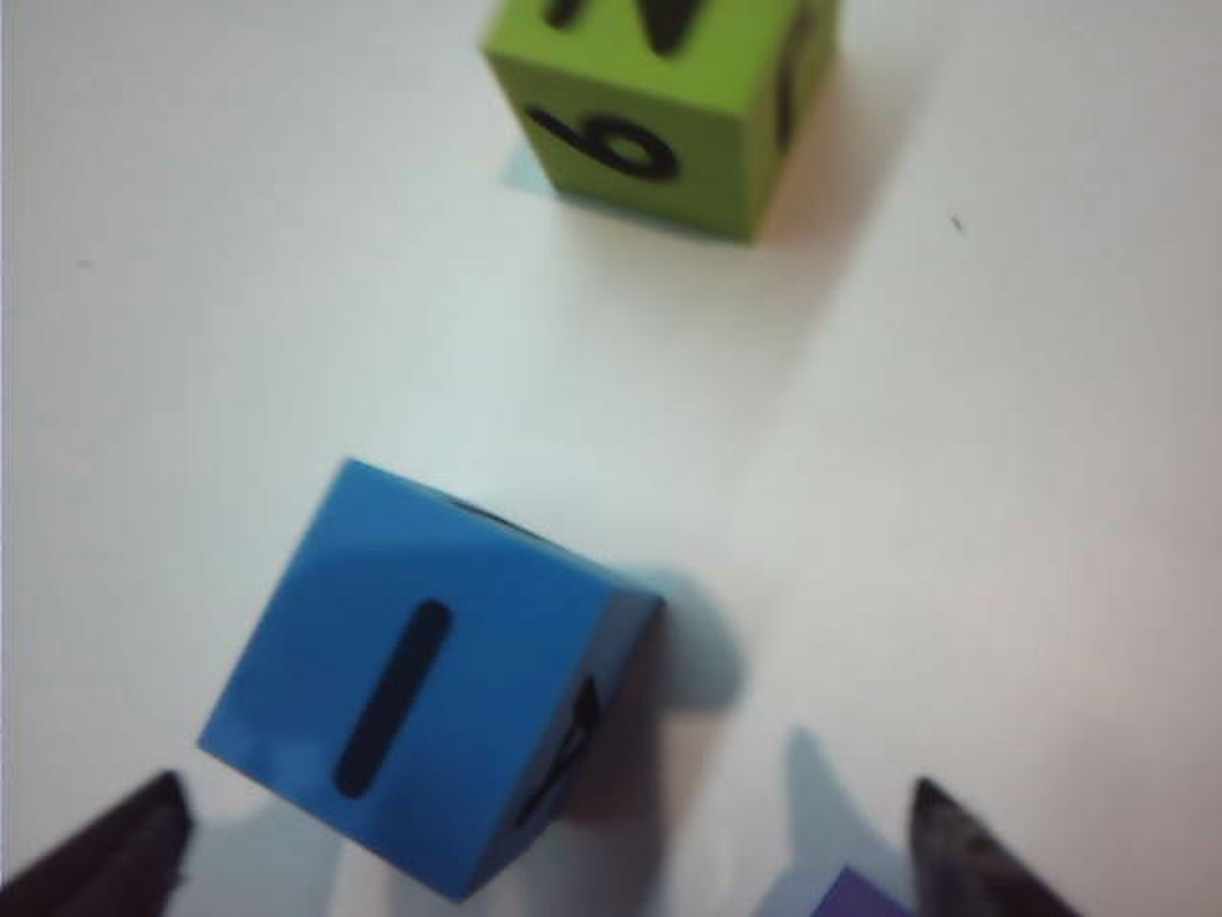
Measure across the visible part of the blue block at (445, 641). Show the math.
Physical size: about 5.1 cm
Endpoints: (344, 833), (507, 524)
Apparent size = sqrt((507 - 344)^2 + (833 - 524)^2) = 349 px
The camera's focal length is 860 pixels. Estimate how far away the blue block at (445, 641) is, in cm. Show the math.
Depth = focal length * physical size / apparent size = 860 * 5.1 / 349 = 12.6 cm
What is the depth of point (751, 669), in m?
0.170
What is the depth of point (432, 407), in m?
0.193
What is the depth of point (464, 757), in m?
0.127
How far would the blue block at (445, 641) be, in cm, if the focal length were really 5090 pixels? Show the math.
Depth = focal length * physical size / apparent size = 5090 * 5.1 / 349 = 74.4 cm
